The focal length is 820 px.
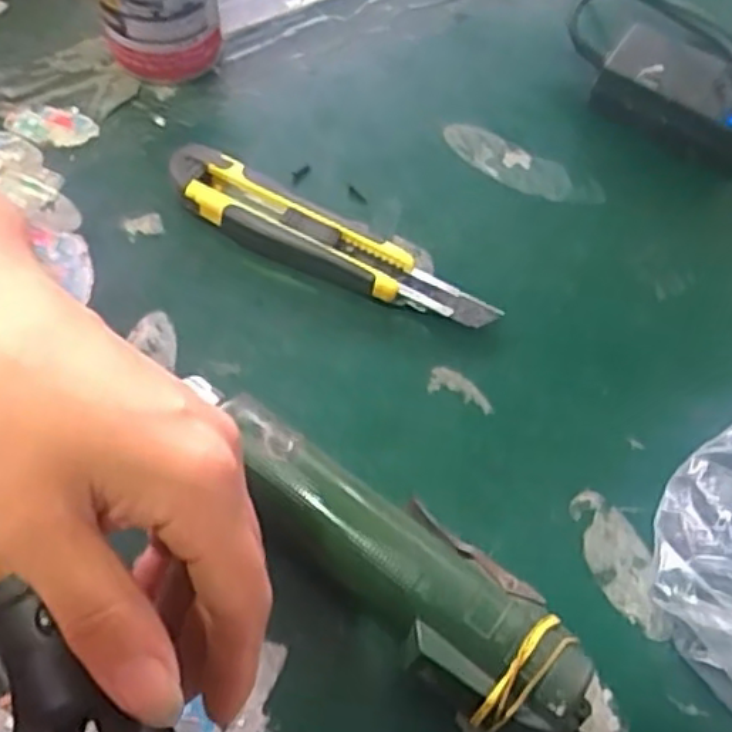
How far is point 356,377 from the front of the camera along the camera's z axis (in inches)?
15.82

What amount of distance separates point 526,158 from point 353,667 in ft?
0.968

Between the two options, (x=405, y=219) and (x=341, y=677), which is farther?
(x=405, y=219)

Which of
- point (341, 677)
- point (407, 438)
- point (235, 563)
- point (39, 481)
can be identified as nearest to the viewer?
point (39, 481)

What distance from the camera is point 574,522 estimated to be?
375 mm

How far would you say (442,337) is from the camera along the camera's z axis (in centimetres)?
41.5

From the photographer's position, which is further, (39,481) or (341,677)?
(341,677)

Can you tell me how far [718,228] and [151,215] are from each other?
0.313 meters

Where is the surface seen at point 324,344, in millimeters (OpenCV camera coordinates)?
(-21, -11, 409)

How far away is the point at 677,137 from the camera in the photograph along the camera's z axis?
18.52 inches

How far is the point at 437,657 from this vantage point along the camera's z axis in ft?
1.001

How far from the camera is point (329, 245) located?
41.5 cm

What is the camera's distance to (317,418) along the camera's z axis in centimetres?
39.1

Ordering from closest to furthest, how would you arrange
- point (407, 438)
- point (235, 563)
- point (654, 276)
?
1. point (235, 563)
2. point (407, 438)
3. point (654, 276)

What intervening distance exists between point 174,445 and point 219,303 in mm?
207

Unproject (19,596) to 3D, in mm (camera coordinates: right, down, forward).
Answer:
(-97, 64, 232)

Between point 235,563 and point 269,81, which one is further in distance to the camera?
point 269,81

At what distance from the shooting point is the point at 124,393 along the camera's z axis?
0.720ft

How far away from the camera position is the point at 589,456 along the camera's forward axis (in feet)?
1.282

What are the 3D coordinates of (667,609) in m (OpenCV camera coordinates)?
(0.126, 0.101, 0.341)

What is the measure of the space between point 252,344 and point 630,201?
0.228 metres

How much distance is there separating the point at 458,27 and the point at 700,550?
355 mm
